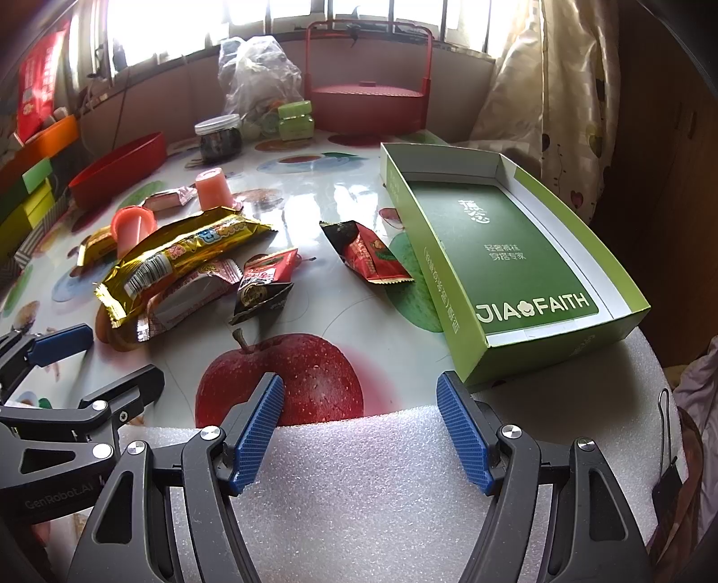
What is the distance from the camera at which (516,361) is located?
4.21 inches

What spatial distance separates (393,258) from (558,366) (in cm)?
12.0

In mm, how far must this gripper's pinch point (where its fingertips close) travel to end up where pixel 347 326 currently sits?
31

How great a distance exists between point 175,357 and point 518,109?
0.815 metres

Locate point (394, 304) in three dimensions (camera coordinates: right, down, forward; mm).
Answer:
(21, 0, 156)

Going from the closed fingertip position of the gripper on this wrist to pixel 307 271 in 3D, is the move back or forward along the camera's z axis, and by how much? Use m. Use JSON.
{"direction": "forward", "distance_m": 0.042}

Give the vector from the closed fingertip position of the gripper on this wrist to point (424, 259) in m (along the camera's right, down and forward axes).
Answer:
(0.039, -0.064, 0.032)

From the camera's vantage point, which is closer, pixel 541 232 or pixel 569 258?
pixel 569 258

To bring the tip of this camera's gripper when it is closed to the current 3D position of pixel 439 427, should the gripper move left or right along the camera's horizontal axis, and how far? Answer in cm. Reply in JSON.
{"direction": "right", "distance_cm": 3.4}

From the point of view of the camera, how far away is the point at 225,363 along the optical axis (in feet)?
0.421

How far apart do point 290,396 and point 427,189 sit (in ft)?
0.728

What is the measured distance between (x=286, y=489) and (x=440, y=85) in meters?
0.786

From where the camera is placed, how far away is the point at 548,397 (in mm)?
112

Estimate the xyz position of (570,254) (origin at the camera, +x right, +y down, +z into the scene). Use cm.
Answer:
(18.3, -4.3, 18.3)

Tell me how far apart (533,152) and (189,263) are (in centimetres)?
66.8

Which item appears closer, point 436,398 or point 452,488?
point 452,488

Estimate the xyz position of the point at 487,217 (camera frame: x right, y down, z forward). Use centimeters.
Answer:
(11.4, -7.7, 21.7)

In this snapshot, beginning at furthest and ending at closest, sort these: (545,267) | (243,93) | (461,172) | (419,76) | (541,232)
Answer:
(419,76) > (243,93) > (461,172) > (541,232) > (545,267)

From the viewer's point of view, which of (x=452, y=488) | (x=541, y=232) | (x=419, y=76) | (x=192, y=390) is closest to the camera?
(x=452, y=488)

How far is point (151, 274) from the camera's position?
0.384ft

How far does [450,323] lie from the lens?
0.431 feet

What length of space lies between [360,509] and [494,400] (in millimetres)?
77

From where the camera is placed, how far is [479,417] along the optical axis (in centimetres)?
8.0

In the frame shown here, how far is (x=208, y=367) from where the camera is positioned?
0.126 metres

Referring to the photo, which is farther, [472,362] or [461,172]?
[461,172]

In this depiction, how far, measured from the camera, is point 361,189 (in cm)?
24.6

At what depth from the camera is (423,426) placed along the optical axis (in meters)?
0.107
